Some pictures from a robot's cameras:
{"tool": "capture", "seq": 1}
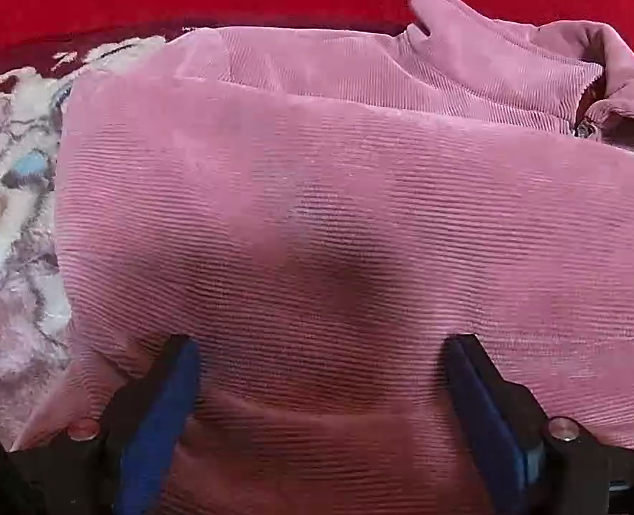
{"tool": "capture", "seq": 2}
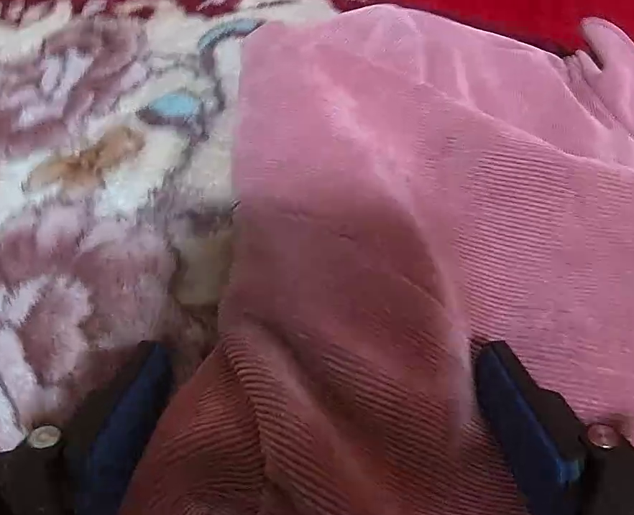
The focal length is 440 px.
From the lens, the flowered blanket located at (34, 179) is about 15.9 cm away.
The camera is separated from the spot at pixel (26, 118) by 18.2 cm.
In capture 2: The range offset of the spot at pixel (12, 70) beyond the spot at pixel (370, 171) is 9.5 cm.
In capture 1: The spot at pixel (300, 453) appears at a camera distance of 9.9 cm.
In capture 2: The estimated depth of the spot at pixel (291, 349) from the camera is 10.4 cm.
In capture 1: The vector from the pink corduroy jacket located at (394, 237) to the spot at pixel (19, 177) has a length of 18.1 cm.
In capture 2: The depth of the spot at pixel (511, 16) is 28.1 cm.
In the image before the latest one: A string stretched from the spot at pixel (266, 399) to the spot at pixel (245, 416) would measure 0.7 cm.
